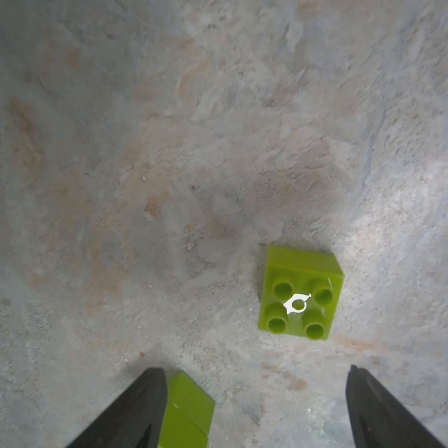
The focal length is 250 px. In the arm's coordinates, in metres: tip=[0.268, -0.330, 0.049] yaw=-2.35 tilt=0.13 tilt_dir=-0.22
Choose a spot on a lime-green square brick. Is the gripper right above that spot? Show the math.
Lime-green square brick: pixel (305, 273)
Spot straight below the gripper: (262, 315)
Offset right in the picture ≈ 0.018 m
Offset up in the picture ≈ 0.032 m
Picture right, in the arm's axes = (cos(yaw), sin(yaw)) = (cos(-2.35), sin(-2.35)) = (-0.703, -0.711)
Picture up, in the arm's axes = (-sin(yaw), cos(yaw)) = (0.711, -0.703)
Move = offset right × picture right + offset up × picture up = 0.018 × (-0.703, -0.711) + 0.032 × (0.711, -0.703) = (0.010, -0.035) m
Target = tip + move = (0.268, -0.330) + (0.010, -0.035) = (0.278, -0.365) m
Distance to move = √(0.010² + (-0.035)²) = 0.036 m
Lined up (within 0.02 m)? 0.036 ≥ 0.02, so no
